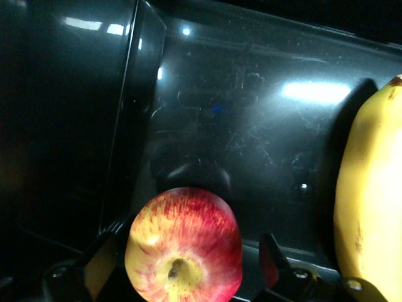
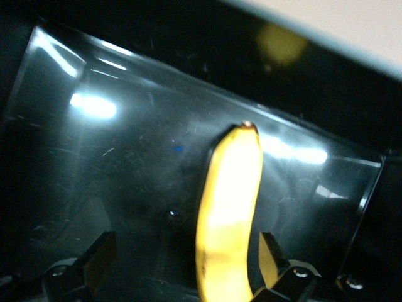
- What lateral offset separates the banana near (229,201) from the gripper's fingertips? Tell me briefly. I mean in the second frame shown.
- 28 mm right, more or less.
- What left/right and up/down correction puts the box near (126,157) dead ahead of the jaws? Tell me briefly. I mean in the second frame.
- It needs 50 mm left and 57 mm up.
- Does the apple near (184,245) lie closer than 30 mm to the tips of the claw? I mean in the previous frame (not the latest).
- no
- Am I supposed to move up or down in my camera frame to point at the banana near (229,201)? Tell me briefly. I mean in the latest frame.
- Go up.
